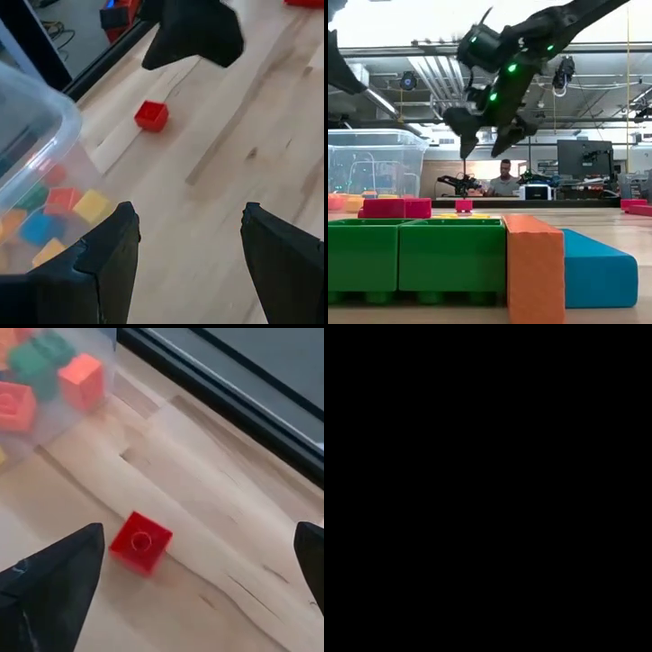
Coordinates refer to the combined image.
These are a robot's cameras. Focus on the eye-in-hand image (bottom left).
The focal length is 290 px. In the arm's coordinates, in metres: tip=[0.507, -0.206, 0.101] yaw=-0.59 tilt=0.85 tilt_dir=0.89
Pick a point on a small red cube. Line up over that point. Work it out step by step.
Small red cube: pixel (139, 541)
Spot straight below the gripper: (178, 586)
Error right in the image ≈ -0.028 m
Error up in the image ≈ 0.024 m
Image right, in the arm's axes = (cos(yaw), sin(yaw)) = (cos(-0.59), sin(-0.59)) = (0.831, -0.556)
Image up, in the arm's axes = (-sin(yaw), cos(yaw)) = (0.556, 0.831)
Move = error right · image right + error up · image up = -0.028 · (0.831, -0.556) + 0.024 · (0.556, 0.831) = (-0.010, 0.036) m
New position = tip + move = (0.507, -0.206) + (-0.010, 0.036) = (0.497, -0.170) m
Length of the move = √((-0.010)² + 0.036²) = 0.037 m
Lined up already (within 0.02 m)? 0.037 ≥ 0.02, so no
